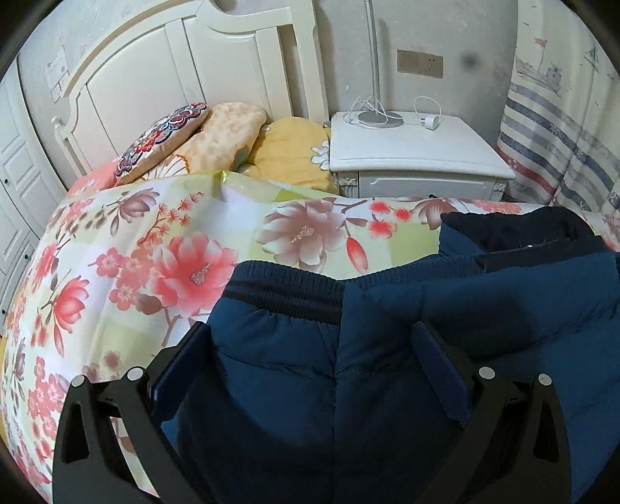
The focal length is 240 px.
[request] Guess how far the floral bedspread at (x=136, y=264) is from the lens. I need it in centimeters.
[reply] ~16.4 centimetres
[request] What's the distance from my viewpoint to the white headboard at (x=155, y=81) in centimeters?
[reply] ~60.7 centimetres
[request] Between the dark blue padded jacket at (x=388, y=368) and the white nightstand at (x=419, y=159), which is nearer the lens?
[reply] the dark blue padded jacket
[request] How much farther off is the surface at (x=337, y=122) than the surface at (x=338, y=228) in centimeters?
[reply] ~51.2 centimetres
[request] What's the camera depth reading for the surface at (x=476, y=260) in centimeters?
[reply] ~11.4 centimetres
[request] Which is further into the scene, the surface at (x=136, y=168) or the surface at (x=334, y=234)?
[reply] the surface at (x=136, y=168)
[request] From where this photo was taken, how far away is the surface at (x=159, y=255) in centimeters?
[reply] ~17.5 centimetres
